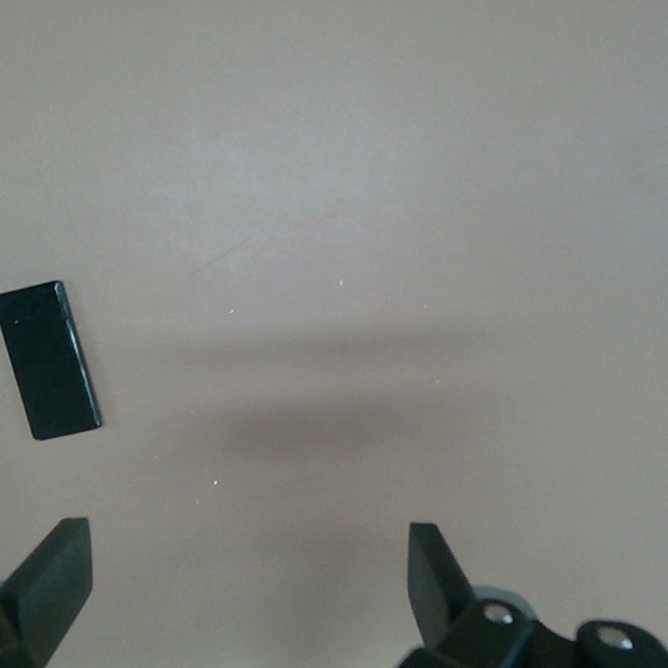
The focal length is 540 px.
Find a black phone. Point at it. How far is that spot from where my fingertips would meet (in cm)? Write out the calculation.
Where the fingertips would meet: pixel (255, 534), depth ≈ 16.4 cm
Black phone: pixel (48, 358), depth ≈ 55.7 cm
Forward = object depth - fingertip depth = 55.7 - 16.4 = 39.3 cm
Right of the fingertips ≈ -24.1 cm
Down from the fingertips ≈ -3.8 cm
Distance = sqrt(forward^2 + right^2 + down^2) = sqrt(39.3^2 + (-24.1)^2 + (-3.8)^2) = 46.3 cm
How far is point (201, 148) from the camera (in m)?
0.532
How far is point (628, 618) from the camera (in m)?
0.612
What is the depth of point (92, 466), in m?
0.583
